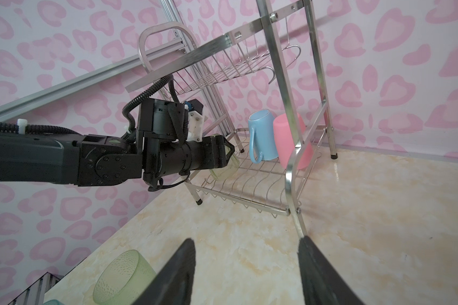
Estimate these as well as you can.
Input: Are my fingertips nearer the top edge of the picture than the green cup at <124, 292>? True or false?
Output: True
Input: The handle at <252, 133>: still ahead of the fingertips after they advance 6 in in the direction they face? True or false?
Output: True
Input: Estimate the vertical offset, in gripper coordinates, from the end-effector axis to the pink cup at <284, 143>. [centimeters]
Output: down 8.2
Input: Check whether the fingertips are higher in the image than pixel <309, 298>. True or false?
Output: True
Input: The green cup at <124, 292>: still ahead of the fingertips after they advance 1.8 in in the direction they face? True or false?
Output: True
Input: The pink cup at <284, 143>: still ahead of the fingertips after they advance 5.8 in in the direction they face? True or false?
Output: True
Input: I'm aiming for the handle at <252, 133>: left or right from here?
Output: right
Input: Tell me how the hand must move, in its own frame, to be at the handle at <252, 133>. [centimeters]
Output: right 2.4, down 9.0 and forward 34.9
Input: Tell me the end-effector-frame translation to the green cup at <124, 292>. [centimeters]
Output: left 18.2, down 22.2 and forward 9.0
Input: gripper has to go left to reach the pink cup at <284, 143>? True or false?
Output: False
